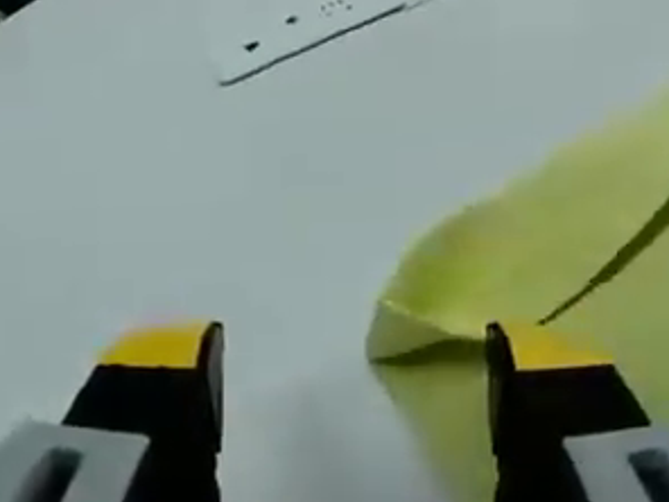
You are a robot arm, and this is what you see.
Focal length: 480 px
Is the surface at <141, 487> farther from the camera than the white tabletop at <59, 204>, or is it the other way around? white tabletop at <59, 204>
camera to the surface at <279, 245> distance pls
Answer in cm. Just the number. 19
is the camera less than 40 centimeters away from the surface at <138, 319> yep
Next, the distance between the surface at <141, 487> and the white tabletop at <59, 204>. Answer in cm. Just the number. 24
